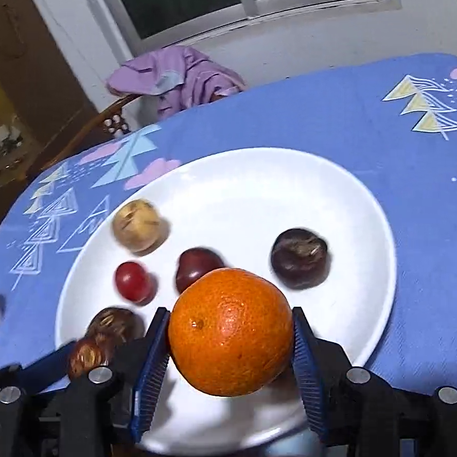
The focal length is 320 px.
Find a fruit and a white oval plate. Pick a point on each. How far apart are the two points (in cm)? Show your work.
Fruit: at (230, 324), depth: about 10.2 cm
White oval plate: at (230, 203), depth: about 28.7 cm
Offset across the image: about 5.8 cm
Depth offset = 28.7 - 10.2 = 18.5 cm
Straight-line distance = sqrt(offset across the image^2 + depth offset^2) = sqrt(5.8^2 + 18.5^2) = 19.4 cm
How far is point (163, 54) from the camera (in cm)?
89.6
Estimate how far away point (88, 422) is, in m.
0.057
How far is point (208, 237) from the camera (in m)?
0.272
